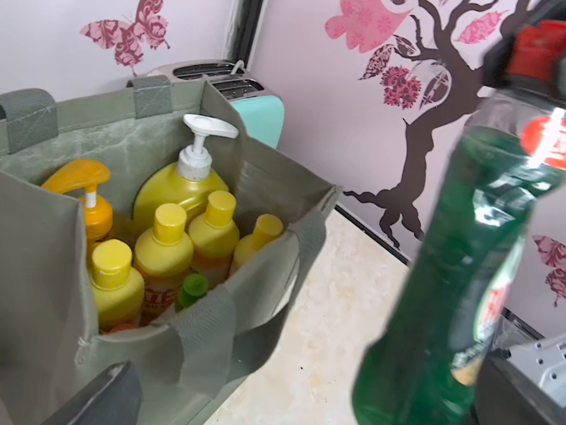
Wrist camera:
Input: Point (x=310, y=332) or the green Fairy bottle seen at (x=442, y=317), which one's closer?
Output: the green Fairy bottle seen at (x=442, y=317)
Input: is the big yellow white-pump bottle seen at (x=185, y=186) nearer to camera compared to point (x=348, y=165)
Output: yes
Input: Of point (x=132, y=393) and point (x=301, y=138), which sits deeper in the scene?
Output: point (x=301, y=138)
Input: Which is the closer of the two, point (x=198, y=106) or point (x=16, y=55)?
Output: point (x=198, y=106)
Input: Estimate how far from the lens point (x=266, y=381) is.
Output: roughly 0.524 meters
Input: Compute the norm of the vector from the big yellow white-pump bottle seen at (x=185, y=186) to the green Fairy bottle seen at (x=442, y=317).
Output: roughly 0.315 meters
